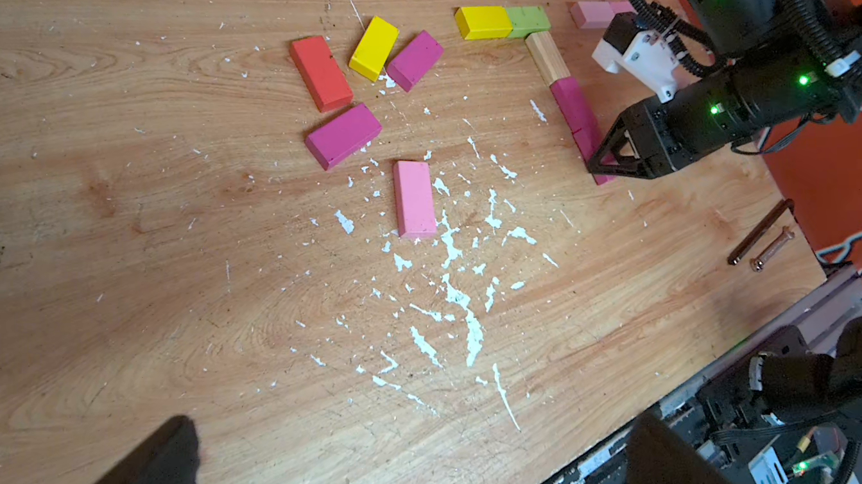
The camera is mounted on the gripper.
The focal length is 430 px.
(1) Tell me how much farther the gripper must advance to line up with the magenta block at (420, 54).
Solution: Roughly 36.2 cm.
(2) How far left/right, up/down and in/out from the fingertips is the yellow block at (377, 40)?
Solution: Left: 3.1 cm, then up: 2.6 cm, then forward: 35.4 cm.
(3) What two moves in the plane at right angles to the fingers would put the TCP in line with the magenta block at (420, 54)?
Solution: Right: 0.9 cm, then up: 1.3 cm.
